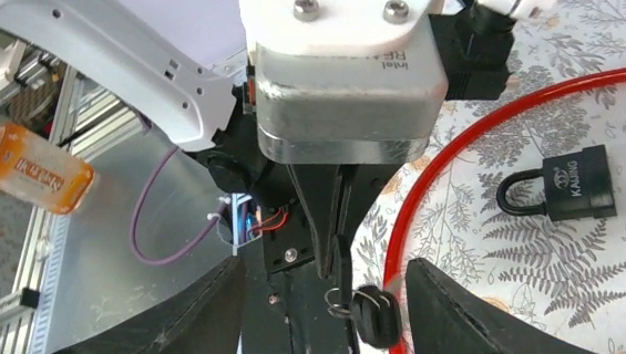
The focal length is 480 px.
Report the depth value at the key @ (372,315). (in inches) No need to be exact.
Its depth is about 8 in.

camera to the surface at (2,310) distance pls
(in inches) No need to be exact.
It's roughly 28 in from the lens.

What depth would a depth sensor at the camera report for the surface at (443,242) (inches)? No need to be exact.
Roughly 17 in.

Tell me how far into the scene the surface at (568,158) sits, measured from the camera. (in inches) No need to be exact.
I'd say 15 in.

Please compare the surface at (619,314) and the surface at (475,59) and say which is nearer to the camera.
The surface at (475,59) is in front.

Which is closer to where the photo was taken from, the surface at (55,300) or the surface at (529,137)?
The surface at (529,137) is the nearer one.

Can you estimate how far the surface at (619,314) is from the key @ (372,315) (inches)? No need to be exact.
About 9 in, straight-line.

